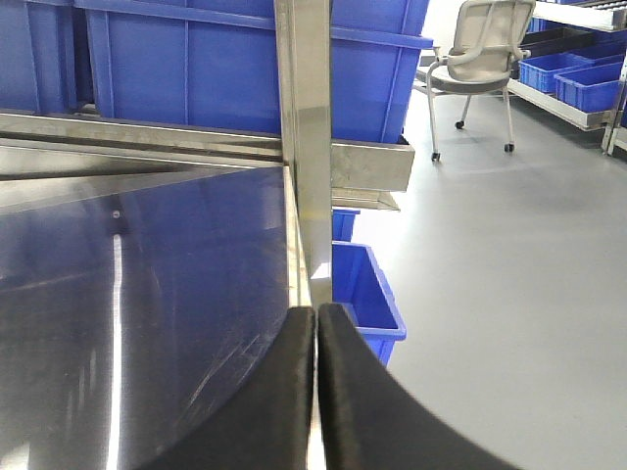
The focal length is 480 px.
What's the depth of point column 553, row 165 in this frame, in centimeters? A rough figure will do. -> 264 centimeters.
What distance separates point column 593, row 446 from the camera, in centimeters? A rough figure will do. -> 115 centimeters.
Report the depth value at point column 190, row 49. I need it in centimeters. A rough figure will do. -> 66 centimeters.
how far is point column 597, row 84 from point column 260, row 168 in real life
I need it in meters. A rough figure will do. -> 2.75 meters.
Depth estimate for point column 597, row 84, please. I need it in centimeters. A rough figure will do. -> 272 centimeters.
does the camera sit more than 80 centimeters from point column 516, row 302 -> Yes.
